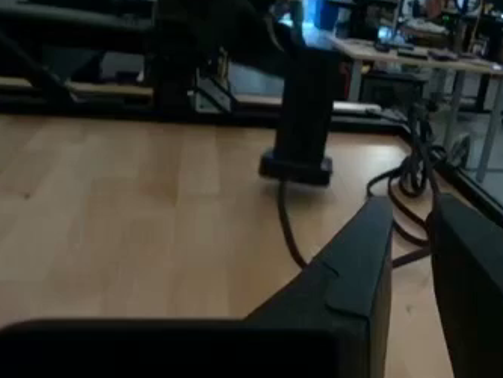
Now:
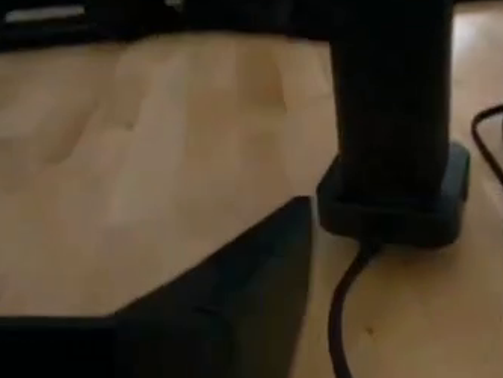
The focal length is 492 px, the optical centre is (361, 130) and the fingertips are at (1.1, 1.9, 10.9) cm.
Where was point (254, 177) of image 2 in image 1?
[133, 256]
